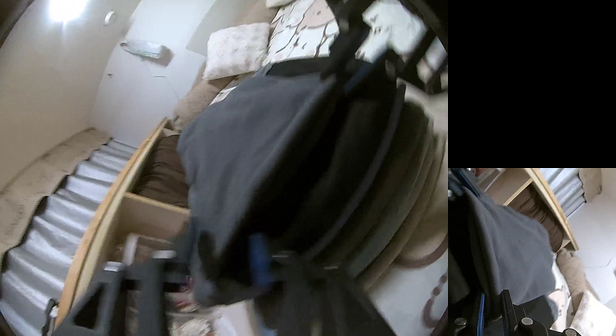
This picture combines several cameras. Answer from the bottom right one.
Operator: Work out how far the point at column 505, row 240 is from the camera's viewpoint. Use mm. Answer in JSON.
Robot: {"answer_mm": 156}
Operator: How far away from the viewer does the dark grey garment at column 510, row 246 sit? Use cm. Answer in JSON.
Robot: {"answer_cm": 16.1}
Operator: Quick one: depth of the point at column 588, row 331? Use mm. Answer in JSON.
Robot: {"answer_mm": 660}
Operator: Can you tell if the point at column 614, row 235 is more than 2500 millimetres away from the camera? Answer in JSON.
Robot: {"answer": false}
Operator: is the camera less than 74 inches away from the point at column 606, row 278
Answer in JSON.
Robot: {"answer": true}
